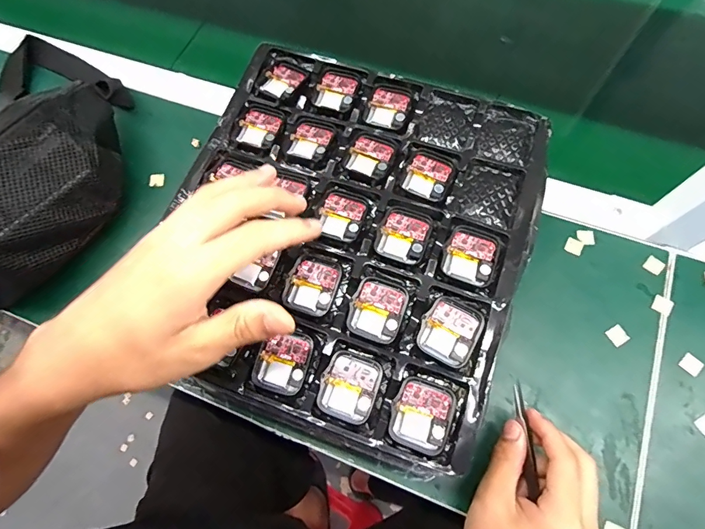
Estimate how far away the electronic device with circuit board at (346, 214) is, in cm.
31.1
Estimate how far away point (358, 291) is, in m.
0.302
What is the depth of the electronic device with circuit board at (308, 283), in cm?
29.7
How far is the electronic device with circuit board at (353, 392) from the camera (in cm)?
27.2
